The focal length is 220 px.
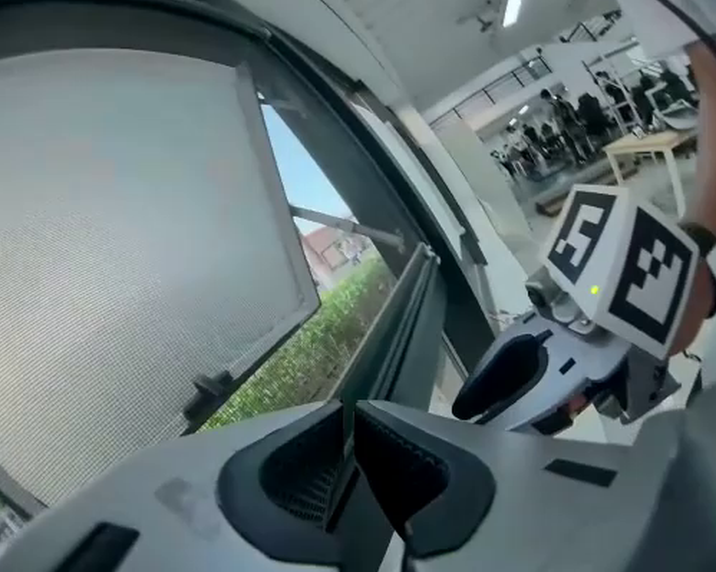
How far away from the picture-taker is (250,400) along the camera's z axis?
0.927 metres

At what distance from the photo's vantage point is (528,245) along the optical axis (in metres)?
2.344

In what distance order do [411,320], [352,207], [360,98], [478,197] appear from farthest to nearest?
[478,197] > [360,98] > [352,207] > [411,320]

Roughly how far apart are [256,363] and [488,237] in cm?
285.9

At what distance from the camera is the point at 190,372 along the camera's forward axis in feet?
1.033

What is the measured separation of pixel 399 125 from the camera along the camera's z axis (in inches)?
70.99

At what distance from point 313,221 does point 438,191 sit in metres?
1.679

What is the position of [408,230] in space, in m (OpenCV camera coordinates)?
(0.108, -0.120, 0.454)

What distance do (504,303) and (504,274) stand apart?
49.3cm

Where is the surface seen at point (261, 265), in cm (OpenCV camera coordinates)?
(-23.2, -5.0, 49.6)

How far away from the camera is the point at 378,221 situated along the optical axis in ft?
1.614

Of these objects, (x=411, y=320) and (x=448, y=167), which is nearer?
(x=411, y=320)

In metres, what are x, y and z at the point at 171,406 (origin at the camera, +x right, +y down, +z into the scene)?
(-0.322, 0.207, 0.270)

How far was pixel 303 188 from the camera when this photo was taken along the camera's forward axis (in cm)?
53.1

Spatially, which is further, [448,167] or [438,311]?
[448,167]

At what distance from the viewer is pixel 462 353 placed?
579 mm

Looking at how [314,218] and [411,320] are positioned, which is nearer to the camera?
[411,320]

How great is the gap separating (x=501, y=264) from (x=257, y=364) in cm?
216.0

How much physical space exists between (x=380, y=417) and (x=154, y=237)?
1.436ft

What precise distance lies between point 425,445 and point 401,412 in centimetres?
2.5

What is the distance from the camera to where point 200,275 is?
36.1cm

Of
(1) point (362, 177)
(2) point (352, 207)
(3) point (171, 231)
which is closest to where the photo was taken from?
(3) point (171, 231)

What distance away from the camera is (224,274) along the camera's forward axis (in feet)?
1.338
